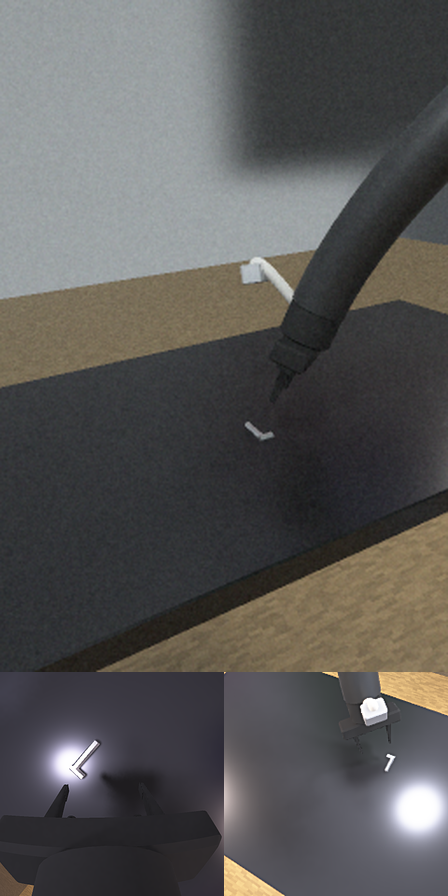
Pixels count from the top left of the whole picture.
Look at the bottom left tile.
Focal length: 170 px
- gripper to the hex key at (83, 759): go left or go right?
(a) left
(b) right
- (a) left
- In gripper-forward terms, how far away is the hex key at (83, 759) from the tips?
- 5 centimeters.
